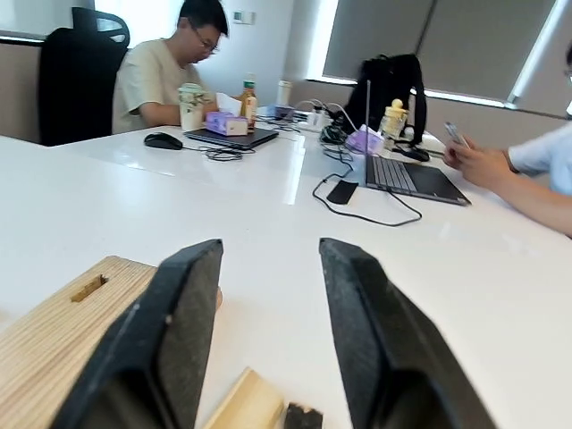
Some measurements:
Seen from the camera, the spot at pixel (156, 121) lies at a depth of 99.8 cm.
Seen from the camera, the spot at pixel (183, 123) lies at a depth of 94.9 cm.
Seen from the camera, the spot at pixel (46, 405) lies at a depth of 16.1 cm.
